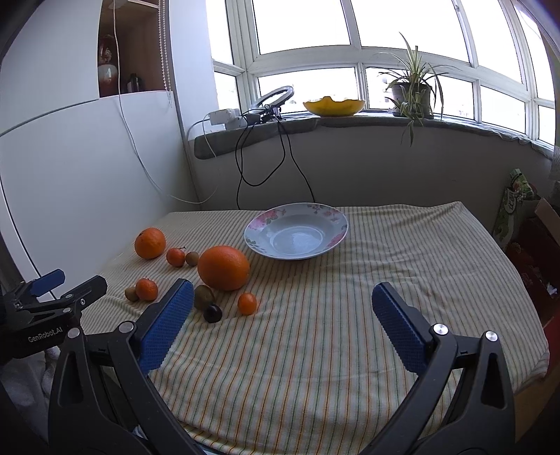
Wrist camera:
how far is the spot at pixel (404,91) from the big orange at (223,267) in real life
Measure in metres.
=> About 0.573 m
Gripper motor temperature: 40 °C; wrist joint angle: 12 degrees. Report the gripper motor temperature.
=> 40 °C.
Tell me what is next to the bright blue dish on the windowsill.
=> The dish is yellow, not blue; a potted plant is beside it.
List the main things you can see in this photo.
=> A striped tablecloth on a table, a large pale bowl, several orange and brown round items, a yellow dish, a potted plant, windows, cables and two robot gripper fingers.
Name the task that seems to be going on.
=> Possibly sorting fruit into a bowl.
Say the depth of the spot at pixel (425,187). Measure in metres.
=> About 0.566 m
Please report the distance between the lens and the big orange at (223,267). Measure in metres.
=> About 0.269 m
